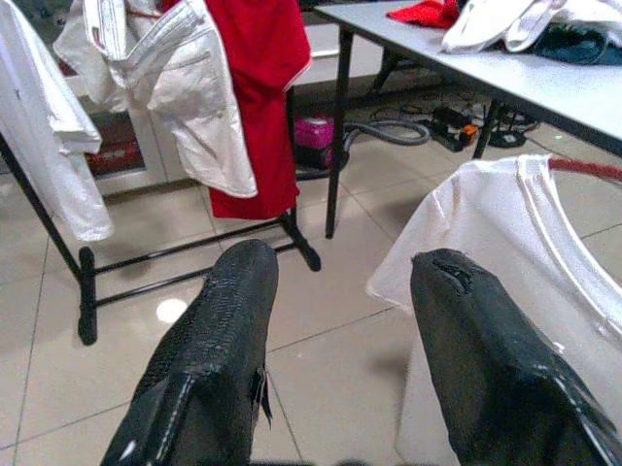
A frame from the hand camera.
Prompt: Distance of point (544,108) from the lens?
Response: 18.0 inches

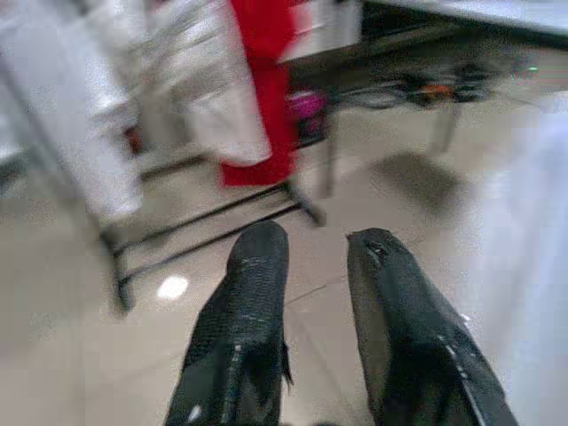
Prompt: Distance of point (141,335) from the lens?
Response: 36.3 inches

